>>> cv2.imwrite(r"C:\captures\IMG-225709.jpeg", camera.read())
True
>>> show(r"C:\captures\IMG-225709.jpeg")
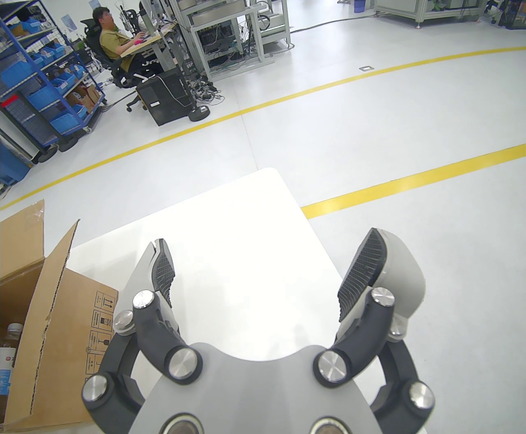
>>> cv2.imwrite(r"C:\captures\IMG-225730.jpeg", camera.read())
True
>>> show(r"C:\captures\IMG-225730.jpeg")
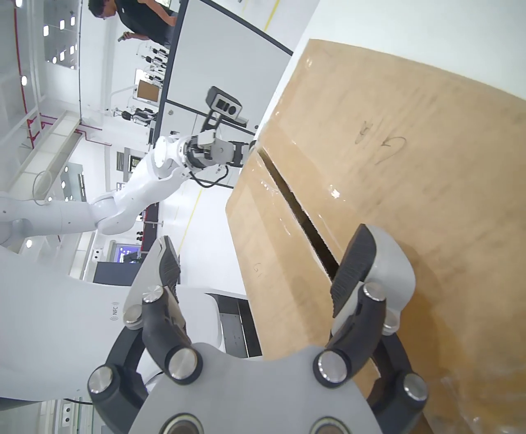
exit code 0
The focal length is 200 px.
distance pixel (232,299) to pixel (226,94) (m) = 0.5
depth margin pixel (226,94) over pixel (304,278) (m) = 0.2
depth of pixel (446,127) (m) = 0.1
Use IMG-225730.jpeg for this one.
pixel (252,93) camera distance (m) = 0.8
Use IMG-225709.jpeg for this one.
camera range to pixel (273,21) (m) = 2.8
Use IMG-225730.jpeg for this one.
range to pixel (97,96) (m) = 4.4
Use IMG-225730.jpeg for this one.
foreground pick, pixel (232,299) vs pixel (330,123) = pixel (330,123)
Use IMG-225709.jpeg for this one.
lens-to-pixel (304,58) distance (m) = 2.6
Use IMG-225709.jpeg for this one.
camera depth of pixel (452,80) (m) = 1.7
